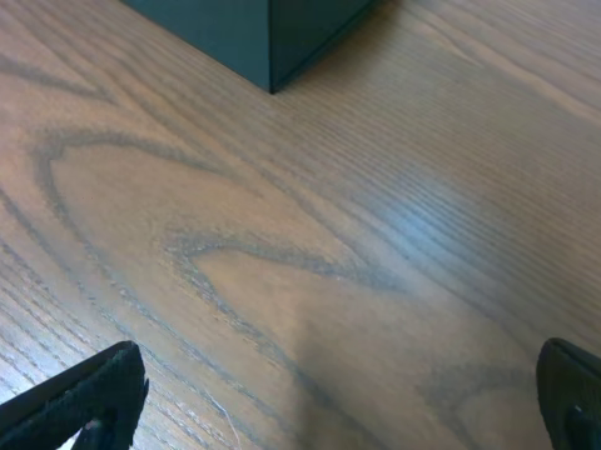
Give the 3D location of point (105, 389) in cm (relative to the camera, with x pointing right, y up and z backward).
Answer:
(-4.0, -3.4, -8.7)

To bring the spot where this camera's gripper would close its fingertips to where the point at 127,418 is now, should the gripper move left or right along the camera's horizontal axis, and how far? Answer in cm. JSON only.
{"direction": "left", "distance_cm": 4.7}

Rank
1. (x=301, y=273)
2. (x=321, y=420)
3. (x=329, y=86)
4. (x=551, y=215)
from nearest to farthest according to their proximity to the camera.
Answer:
(x=321, y=420)
(x=301, y=273)
(x=551, y=215)
(x=329, y=86)

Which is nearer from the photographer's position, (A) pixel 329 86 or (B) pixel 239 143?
(B) pixel 239 143

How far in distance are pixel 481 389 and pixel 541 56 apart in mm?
248

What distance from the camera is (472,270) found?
20.5 cm

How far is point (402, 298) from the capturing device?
19.7 centimetres

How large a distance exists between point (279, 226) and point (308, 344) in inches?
2.41

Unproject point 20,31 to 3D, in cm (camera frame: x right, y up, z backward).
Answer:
(-17.2, 12.0, -26.4)

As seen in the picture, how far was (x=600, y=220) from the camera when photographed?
0.731 feet

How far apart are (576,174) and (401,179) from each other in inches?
4.50

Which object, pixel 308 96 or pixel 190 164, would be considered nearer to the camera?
pixel 190 164

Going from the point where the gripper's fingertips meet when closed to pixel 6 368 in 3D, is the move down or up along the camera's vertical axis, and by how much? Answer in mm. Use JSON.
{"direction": "down", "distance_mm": 25}

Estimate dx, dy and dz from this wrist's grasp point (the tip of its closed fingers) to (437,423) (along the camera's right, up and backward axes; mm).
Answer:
(52, -52, -77)

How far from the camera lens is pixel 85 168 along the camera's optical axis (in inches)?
8.73

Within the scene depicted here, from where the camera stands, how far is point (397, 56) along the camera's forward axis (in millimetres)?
276

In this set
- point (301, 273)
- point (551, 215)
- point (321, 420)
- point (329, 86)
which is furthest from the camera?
point (329, 86)

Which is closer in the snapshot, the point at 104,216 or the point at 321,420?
the point at 321,420

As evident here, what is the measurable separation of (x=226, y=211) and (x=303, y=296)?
6.0cm

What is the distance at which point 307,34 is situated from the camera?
0.807 ft

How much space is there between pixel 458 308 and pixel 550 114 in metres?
0.161

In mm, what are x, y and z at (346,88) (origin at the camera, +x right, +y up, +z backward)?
(30, 88, -259)

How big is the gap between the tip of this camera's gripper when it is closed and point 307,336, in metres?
0.094

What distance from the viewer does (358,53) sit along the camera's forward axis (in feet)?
0.904

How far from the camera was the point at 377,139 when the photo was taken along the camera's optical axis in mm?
241

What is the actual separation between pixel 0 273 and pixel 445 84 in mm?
271

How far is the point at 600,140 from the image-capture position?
25.2 cm
